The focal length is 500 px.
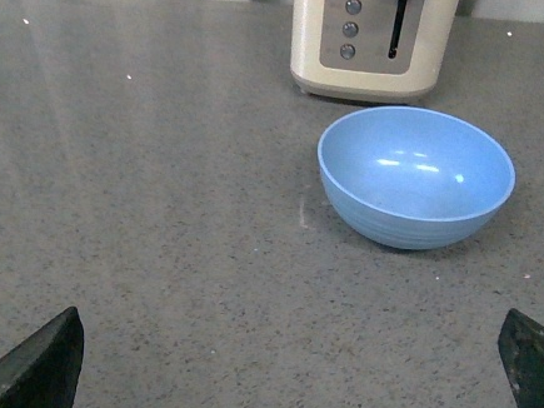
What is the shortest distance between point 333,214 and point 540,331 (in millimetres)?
308

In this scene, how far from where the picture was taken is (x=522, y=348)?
0.096 m

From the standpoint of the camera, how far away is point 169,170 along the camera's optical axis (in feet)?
1.450

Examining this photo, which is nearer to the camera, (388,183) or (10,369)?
(10,369)

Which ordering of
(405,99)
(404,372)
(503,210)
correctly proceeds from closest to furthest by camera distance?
(404,372) < (503,210) < (405,99)

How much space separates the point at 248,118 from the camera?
514mm

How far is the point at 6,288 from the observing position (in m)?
0.334

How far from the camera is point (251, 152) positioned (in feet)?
1.528

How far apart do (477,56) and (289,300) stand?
454 mm

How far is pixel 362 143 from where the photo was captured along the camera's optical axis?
41.4 cm

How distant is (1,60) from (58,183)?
0.306m

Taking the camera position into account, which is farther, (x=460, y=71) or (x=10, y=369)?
(x=460, y=71)

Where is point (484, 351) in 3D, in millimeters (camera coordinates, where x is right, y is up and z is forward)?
(128, -88, 304)

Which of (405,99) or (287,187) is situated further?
(405,99)

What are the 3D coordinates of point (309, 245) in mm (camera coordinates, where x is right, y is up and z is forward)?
(27, -31, 373)

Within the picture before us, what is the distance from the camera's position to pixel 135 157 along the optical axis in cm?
45.9

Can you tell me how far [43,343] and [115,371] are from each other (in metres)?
0.225

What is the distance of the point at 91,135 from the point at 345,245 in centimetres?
27.8

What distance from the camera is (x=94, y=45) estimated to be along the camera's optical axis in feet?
2.169

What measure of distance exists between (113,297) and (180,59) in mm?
383

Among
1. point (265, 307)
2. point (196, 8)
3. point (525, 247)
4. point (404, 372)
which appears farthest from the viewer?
point (196, 8)

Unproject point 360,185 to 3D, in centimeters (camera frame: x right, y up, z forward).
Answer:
(7.2, 1.5, 41.3)

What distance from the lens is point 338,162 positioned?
400 millimetres
